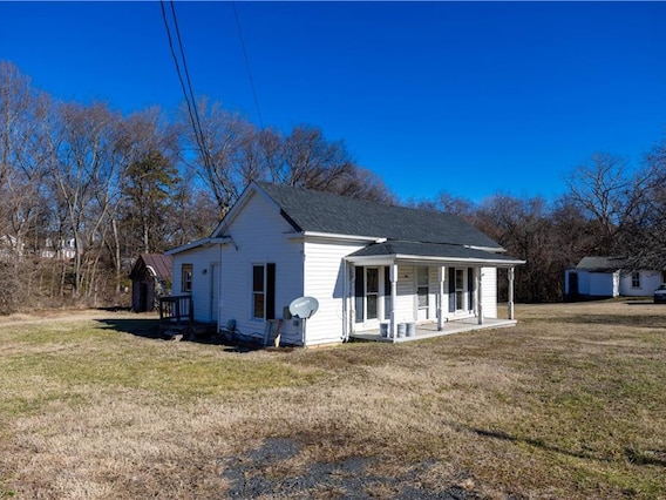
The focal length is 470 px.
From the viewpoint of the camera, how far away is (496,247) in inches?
790

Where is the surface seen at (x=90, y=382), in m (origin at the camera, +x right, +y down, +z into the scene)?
(-4.15, 2.26, 7.99)

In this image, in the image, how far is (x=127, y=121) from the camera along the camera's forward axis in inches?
1291

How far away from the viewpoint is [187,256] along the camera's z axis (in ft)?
54.0

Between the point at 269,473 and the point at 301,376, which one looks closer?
the point at 269,473

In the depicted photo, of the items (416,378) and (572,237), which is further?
(572,237)

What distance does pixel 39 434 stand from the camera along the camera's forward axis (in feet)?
17.4

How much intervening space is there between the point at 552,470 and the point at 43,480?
15.0 ft

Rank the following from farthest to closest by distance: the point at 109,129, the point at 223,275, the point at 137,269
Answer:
the point at 109,129 → the point at 137,269 → the point at 223,275

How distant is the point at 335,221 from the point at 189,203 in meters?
26.2

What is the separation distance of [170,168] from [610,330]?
30.6 metres

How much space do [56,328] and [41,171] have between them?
59.1 feet

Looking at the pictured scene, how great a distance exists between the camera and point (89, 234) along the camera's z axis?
32.7 m

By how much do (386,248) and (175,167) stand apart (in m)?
27.6

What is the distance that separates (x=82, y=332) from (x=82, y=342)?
2269 mm

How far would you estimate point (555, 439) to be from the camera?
5.17 meters

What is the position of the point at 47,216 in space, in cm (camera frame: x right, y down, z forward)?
(-1906, -223, 3109)

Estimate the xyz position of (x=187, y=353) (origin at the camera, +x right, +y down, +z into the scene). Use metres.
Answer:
(-3.45, 2.45, 11.03)

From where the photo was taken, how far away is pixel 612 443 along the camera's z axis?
5.09m

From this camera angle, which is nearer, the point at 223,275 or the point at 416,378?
the point at 416,378

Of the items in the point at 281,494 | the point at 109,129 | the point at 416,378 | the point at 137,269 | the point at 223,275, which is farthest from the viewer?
the point at 109,129

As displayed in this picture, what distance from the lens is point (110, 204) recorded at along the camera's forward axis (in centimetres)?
3343

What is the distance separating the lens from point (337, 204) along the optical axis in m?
15.3
